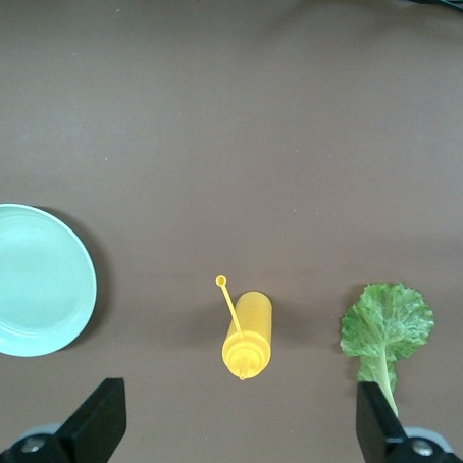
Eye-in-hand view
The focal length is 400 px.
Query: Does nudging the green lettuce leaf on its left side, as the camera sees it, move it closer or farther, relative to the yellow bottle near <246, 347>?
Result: Farther
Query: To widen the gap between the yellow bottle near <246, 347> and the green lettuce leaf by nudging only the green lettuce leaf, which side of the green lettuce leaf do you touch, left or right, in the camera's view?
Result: Left
